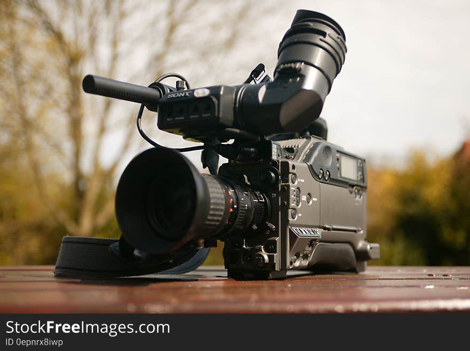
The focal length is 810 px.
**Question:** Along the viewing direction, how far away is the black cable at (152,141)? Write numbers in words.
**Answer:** one hundred eleven centimetres

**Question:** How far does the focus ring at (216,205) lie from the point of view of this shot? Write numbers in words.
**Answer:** ninety-nine centimetres

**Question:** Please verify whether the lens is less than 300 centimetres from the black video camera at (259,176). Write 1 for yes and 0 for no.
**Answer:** 1

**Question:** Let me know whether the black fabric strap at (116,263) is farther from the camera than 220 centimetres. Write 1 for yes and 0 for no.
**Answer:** 0

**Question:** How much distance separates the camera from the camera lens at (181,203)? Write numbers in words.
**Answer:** one hundred two centimetres

